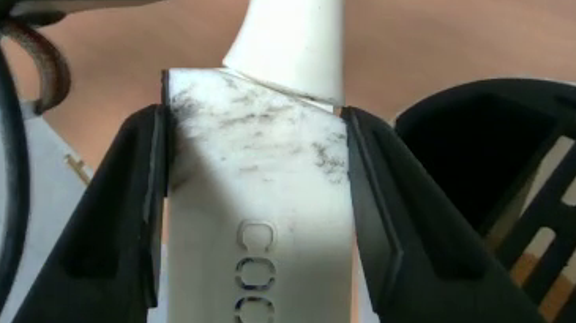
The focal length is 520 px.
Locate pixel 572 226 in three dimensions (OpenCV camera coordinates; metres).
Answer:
(0.127, 0.029, 0.255)

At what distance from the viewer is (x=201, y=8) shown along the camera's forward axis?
74.3 centimetres

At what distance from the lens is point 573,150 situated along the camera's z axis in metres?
0.28

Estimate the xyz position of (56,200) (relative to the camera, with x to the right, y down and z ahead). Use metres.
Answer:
(-0.556, 0.096, 1.186)

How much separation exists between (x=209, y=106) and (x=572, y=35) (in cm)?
60.0

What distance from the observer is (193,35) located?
716mm

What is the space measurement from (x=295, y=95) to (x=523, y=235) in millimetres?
163

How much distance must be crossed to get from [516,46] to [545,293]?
0.44m

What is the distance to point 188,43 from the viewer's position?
70.8 centimetres

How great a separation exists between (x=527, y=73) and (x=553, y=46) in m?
0.05

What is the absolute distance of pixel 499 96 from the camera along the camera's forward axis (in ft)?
0.96

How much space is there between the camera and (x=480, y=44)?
624 millimetres

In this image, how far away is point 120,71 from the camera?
0.69m

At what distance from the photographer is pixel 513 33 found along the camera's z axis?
62.8 centimetres

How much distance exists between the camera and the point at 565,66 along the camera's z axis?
1.920 feet

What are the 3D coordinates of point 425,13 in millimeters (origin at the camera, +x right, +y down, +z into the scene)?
(170, -187, 672)
